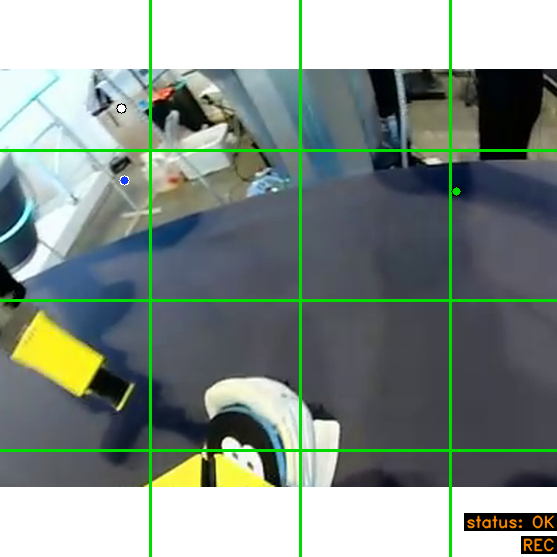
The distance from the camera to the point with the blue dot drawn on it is 292.5 cm.
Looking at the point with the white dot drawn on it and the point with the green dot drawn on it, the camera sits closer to the point with the green dot drawn on it.
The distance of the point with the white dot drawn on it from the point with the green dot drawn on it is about 286.7 cm.
